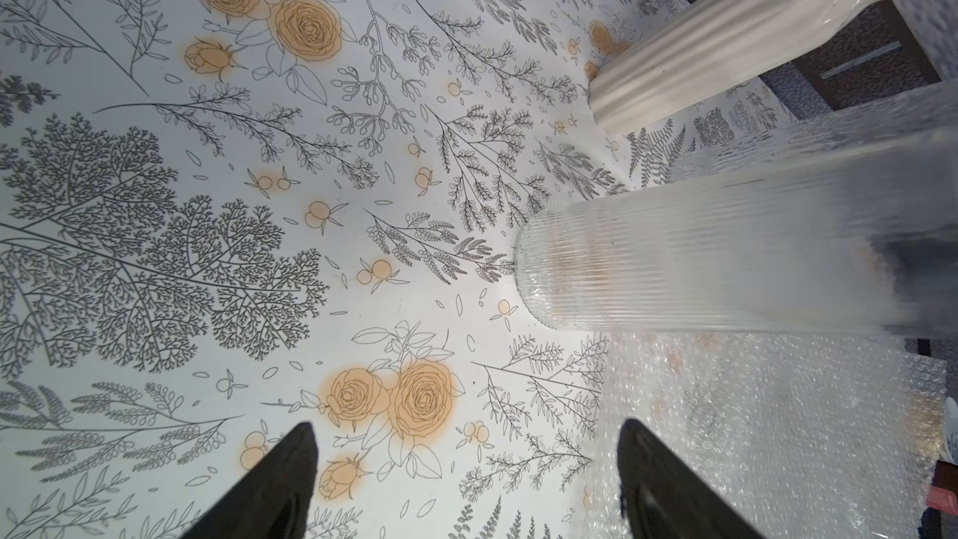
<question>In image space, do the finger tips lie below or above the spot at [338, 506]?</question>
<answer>above</answer>
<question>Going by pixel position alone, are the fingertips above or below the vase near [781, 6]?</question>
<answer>below</answer>
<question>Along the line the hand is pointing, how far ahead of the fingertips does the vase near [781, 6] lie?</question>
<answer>~6.3in</answer>
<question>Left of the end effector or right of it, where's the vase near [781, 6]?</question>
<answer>right</answer>
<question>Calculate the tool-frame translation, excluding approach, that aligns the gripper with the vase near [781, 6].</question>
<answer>right: 6.7in, up: 4.1in</answer>
